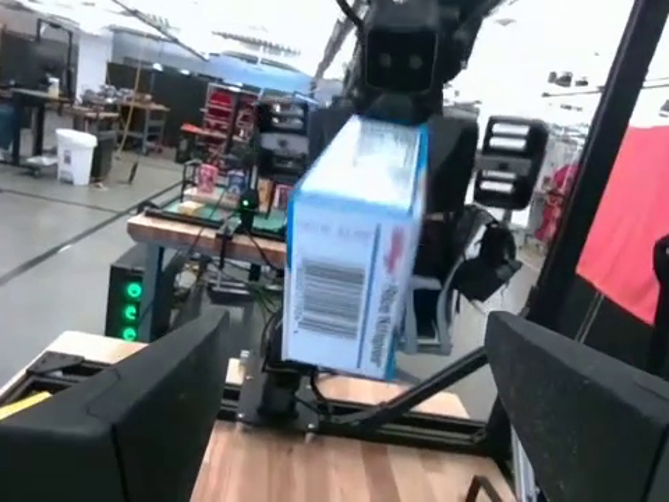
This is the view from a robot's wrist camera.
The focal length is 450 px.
1. What's the depth of pixel (307,156) in this frame in inches? Round it.
12
2. Estimate the distance between the camera and pixel (282,82). Use inches. Round it.
208
3. Could you estimate how far pixel (502,377) is from the camera in inches? Round it.
4
4. Find the distance between pixel (138,300) and the camera. Use inches. Round it.
85
5. I want the depth gap: how far behind pixel (113,398) is pixel (89,292) in inches? Round it.
116
6. Depth of pixel (197,333) from the viewer in inches? Round it.
3
